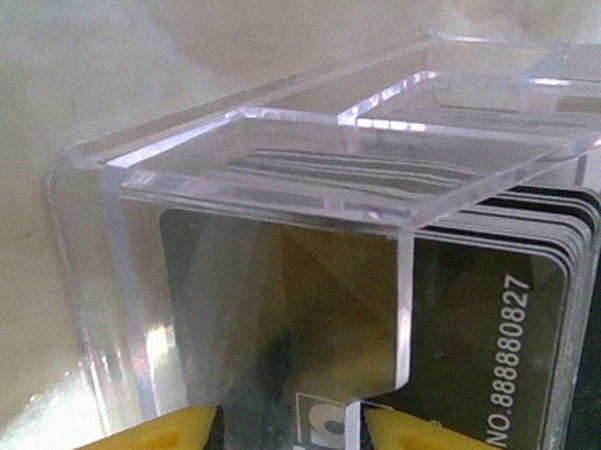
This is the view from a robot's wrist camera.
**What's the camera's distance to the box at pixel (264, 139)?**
about 4.1 in

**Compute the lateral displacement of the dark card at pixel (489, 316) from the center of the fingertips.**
1.0 in right

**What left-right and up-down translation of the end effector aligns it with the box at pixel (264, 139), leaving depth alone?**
0.2 in left; 1.4 in up

